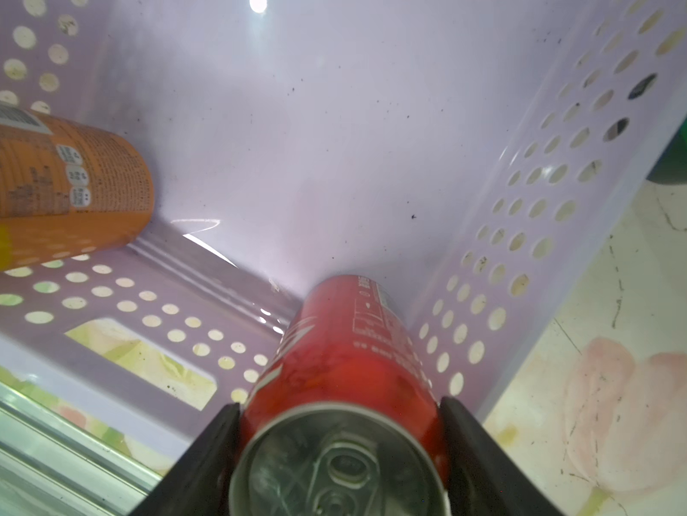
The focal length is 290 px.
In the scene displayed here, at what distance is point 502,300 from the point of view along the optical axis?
116mm

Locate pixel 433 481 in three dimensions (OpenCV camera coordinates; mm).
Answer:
(22, 52, 73)

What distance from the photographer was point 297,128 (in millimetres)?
168

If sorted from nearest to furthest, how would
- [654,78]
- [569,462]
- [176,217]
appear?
1. [654,78]
2. [176,217]
3. [569,462]

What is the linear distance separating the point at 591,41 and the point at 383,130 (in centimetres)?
10.5

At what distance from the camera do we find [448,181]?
0.170m

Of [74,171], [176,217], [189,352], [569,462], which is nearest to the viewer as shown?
[74,171]

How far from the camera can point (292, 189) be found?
174 mm

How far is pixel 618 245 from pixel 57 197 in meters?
0.289

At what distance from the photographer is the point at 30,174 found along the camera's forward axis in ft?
0.341

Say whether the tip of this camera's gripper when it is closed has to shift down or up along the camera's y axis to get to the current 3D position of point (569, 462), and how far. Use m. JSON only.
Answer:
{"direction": "down", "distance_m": 0.080}

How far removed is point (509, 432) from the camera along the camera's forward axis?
198 mm

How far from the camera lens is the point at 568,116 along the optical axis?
0.427 ft

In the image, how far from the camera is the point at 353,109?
166 millimetres

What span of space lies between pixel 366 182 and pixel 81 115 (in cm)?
17.7

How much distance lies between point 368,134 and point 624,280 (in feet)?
0.577

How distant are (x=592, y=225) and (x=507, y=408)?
0.146 metres

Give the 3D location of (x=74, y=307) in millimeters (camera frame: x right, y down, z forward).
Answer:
(-128, 22, 135)

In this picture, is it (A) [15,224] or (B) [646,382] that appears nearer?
(A) [15,224]

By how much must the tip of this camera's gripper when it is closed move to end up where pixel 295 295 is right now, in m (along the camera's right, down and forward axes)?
(-0.030, -0.027, 0.088)

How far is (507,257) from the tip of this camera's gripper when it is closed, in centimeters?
9.2

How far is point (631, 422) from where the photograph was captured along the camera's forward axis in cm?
19.4

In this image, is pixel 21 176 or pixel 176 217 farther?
pixel 176 217

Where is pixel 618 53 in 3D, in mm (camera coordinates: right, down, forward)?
(112, -78, 118)

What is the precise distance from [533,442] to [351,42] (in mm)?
262

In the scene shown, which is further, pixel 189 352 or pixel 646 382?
pixel 646 382

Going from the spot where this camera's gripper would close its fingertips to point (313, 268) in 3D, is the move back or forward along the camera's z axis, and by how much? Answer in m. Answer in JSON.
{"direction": "forward", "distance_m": 0.085}
